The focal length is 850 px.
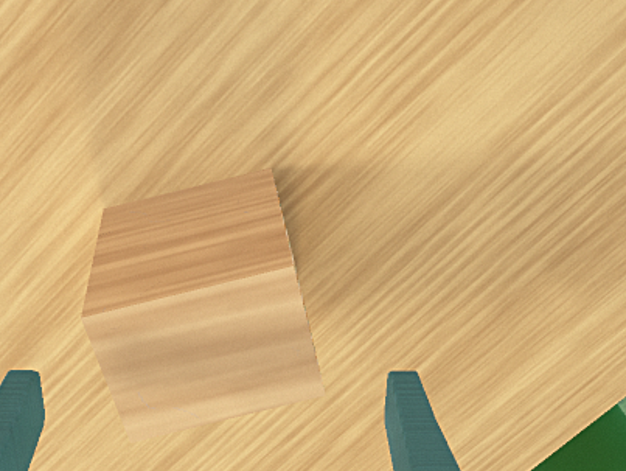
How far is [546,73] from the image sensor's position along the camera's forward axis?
233 millimetres

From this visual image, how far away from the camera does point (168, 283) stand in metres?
0.189

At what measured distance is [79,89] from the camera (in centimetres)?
21.8

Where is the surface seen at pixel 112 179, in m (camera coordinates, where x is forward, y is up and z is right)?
(0.230, 0.015, -0.054)

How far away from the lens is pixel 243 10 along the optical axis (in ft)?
0.705

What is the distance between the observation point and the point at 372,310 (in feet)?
0.853

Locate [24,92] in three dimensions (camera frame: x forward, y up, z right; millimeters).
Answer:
(217, 37, -74)

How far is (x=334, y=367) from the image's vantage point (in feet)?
0.879

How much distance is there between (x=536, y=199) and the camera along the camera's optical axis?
250mm

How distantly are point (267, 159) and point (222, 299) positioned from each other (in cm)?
6.0

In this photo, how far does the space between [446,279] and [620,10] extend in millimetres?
89

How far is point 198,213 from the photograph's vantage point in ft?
0.716
